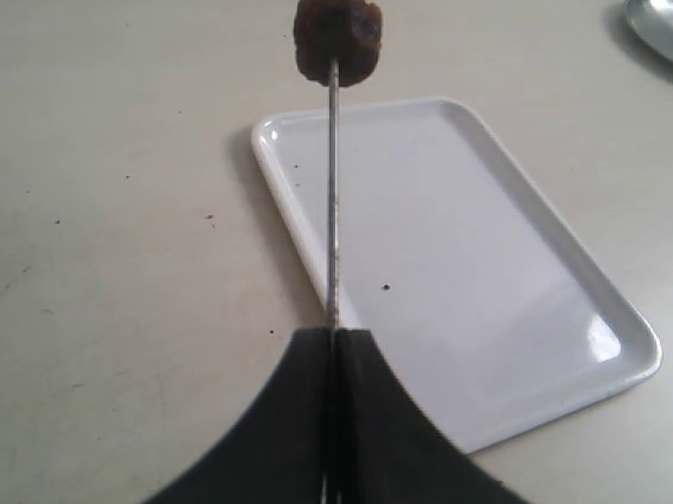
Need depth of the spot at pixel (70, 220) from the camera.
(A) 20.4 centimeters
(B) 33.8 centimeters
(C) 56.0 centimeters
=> (B)
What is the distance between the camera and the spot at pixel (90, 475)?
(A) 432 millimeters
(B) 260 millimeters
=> (B)
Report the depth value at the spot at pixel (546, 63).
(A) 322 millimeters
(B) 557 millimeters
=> (B)
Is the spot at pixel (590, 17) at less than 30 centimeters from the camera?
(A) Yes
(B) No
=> (B)
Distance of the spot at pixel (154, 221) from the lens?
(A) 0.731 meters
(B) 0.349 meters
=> (B)
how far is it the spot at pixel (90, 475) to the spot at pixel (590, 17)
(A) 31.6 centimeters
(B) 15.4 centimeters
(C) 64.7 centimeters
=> (C)
